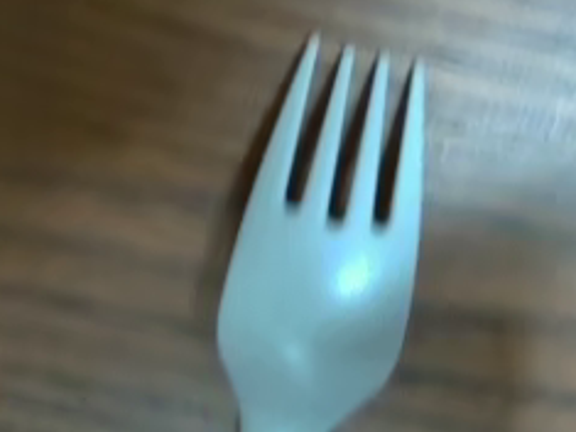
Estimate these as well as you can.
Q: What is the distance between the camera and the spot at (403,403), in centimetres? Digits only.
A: 12.8
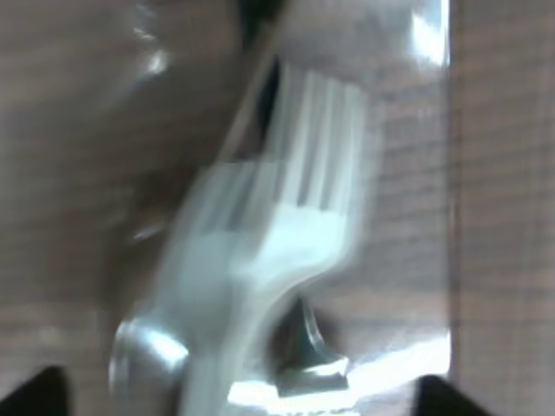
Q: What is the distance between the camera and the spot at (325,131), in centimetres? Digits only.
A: 14.6
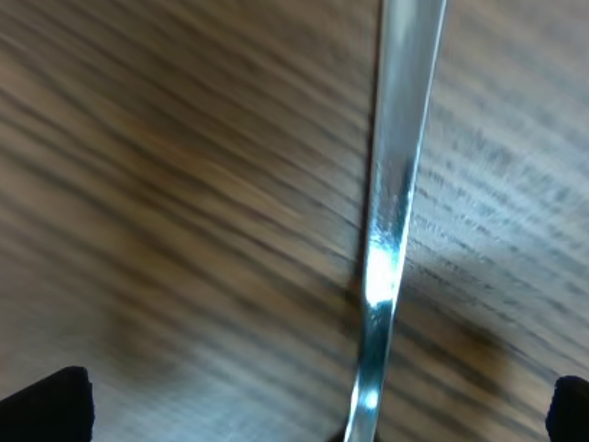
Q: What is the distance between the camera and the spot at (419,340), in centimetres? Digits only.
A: 10.8
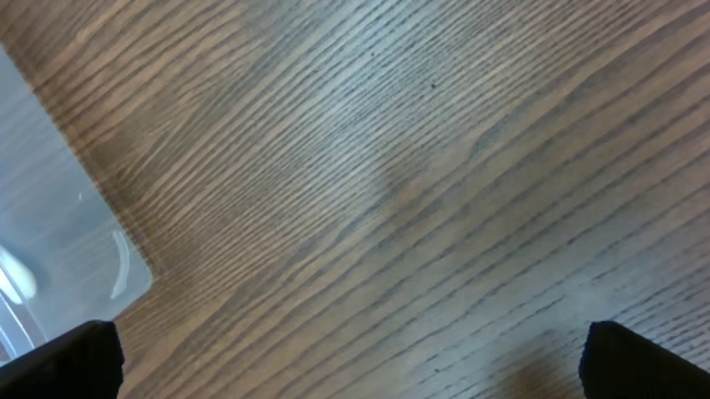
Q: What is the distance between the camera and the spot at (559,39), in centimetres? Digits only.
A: 20.9
